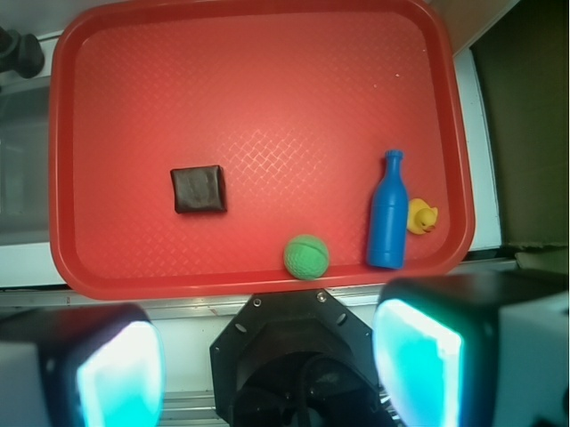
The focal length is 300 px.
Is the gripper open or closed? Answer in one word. Open
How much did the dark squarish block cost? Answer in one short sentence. I can't tell its price from the photo.
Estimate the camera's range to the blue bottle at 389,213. 265 millimeters
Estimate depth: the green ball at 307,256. 254 millimeters
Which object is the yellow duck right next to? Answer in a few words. the blue bottle
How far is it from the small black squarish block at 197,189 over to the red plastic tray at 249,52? 155 millimeters
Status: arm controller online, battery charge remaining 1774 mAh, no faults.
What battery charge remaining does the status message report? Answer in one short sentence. The battery charge remaining is 1774 mAh.
